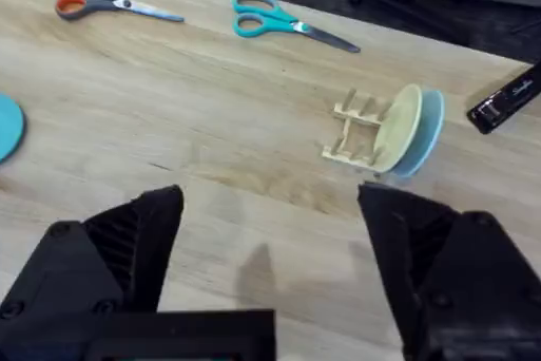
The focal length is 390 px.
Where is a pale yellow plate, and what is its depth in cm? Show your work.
Pixel: (398, 128)
Opposite edges: (377, 171), (419, 86)
Apparent size = √((419 − 377)² + (171 − 86)²) = 95 px
Actual size ≈ 12.0 cm
Depth = focal length × actual size / apparent size = 390 × 12.0 / 95 = 49.3 cm
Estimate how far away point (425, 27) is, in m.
1.761
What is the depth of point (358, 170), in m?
0.526
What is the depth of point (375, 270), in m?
0.484
